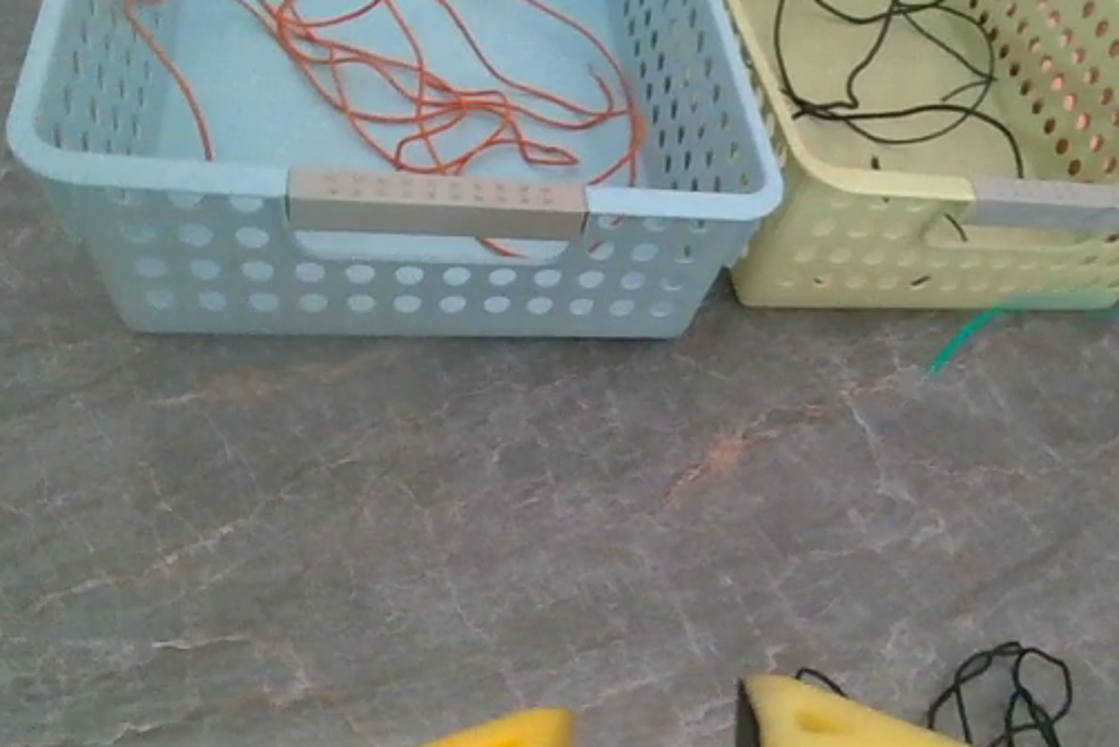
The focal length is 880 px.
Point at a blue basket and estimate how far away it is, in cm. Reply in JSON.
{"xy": [288, 233], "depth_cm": 24.4}
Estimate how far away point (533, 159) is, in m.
0.363
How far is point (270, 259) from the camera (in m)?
0.255
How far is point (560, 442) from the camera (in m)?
0.301
